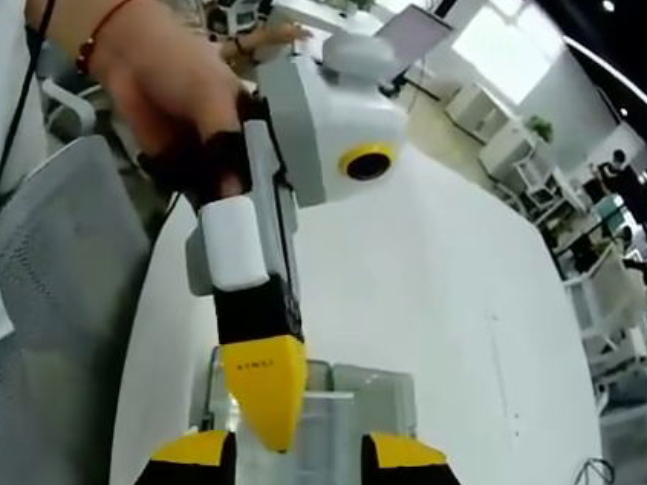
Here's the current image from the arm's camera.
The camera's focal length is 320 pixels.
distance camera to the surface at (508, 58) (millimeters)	3826
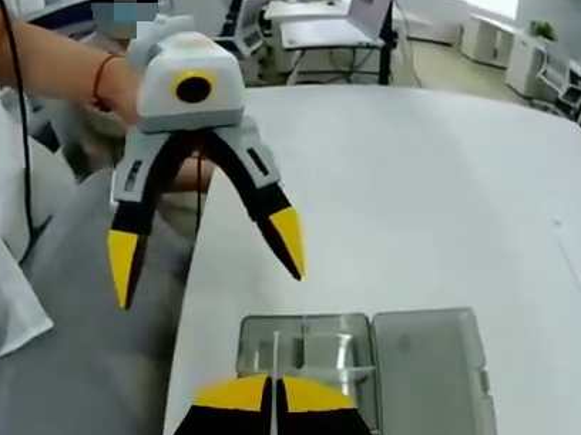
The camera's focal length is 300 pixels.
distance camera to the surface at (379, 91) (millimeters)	681
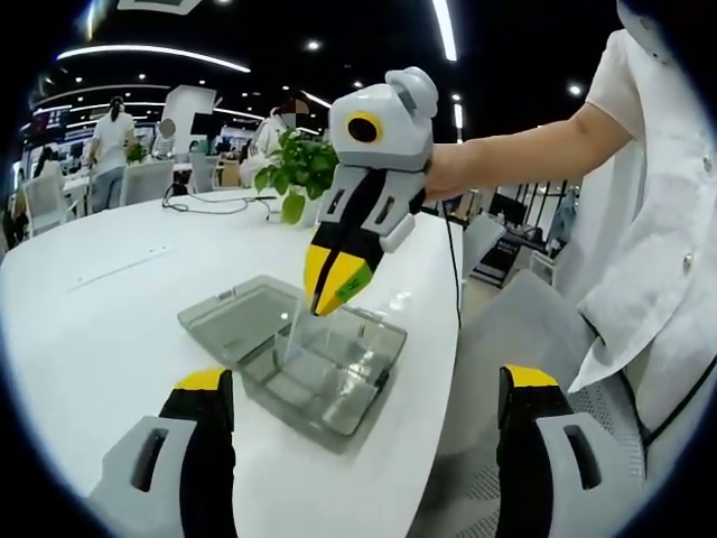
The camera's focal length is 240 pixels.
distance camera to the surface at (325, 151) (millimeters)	624
